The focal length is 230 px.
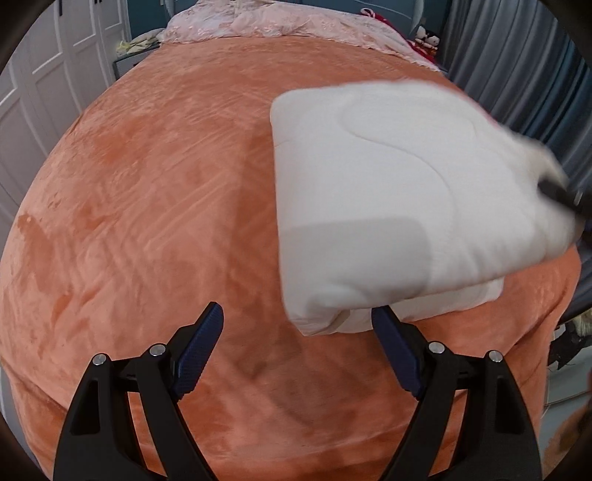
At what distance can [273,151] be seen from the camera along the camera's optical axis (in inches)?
12.05

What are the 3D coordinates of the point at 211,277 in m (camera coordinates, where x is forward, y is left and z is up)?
(0.201, 0.079, -0.035)

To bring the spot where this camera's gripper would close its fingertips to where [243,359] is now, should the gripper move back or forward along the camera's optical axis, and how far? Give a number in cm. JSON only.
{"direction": "forward", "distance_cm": 3.5}

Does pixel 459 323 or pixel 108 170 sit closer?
pixel 459 323

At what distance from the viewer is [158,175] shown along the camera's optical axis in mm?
264

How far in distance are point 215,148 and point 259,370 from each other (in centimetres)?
29.3

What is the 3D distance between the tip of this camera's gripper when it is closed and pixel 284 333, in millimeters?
68

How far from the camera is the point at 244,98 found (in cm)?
39.1

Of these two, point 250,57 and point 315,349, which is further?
point 250,57

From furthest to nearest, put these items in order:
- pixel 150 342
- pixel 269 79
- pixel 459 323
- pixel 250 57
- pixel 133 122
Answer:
pixel 250 57
pixel 269 79
pixel 133 122
pixel 459 323
pixel 150 342

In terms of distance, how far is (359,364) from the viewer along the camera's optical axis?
0.172m

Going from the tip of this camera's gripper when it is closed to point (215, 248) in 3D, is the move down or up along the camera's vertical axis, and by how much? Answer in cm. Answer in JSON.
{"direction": "up", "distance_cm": 2.7}

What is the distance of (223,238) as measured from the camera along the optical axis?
223 mm

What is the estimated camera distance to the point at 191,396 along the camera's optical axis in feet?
0.463

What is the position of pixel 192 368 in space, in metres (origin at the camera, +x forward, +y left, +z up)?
(0.071, 0.040, -0.050)

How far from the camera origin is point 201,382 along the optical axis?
0.490 feet

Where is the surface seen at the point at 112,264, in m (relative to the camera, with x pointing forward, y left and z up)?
(0.190, 0.203, -0.027)

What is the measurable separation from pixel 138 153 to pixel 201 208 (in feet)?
0.607

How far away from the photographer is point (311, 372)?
0.166m

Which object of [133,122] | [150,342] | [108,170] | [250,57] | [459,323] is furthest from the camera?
[250,57]

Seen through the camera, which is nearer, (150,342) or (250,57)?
(150,342)

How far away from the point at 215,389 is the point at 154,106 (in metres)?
0.533

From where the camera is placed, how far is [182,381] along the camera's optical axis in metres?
0.062

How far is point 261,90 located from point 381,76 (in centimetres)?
48.4

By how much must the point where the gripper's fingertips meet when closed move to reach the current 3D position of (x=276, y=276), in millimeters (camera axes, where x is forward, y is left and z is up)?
(78, 18, 1)

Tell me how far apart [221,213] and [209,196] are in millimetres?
33

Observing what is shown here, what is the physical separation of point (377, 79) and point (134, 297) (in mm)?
802
